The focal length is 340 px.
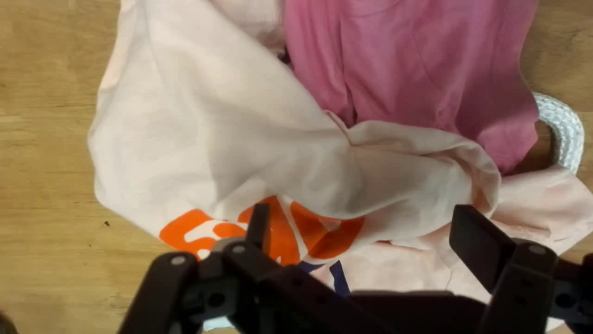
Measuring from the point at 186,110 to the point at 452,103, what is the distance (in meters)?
0.14

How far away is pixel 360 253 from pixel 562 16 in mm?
180

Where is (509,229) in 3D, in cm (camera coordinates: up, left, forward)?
(-3.6, -12.8, 20.5)

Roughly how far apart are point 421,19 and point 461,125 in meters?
0.06

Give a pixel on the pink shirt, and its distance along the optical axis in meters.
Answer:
[413, 69], 0.184 meters

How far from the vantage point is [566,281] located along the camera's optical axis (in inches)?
4.33

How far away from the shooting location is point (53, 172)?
0.24 m

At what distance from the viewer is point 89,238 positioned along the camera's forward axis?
263mm

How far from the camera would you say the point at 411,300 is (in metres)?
0.09

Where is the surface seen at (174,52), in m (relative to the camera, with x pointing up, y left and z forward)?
(0.051, 0.054, 0.149)

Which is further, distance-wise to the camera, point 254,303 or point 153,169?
point 153,169

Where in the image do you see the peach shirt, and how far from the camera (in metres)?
[194, 120], 0.156 metres

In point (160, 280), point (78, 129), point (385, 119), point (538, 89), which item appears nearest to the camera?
point (160, 280)

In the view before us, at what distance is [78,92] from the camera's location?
215 millimetres

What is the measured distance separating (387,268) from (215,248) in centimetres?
12.3

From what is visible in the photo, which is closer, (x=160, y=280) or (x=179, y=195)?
(x=160, y=280)

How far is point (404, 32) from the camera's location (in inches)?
6.97

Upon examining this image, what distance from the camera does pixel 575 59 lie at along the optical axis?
0.20 m

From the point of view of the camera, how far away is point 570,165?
20.5 centimetres
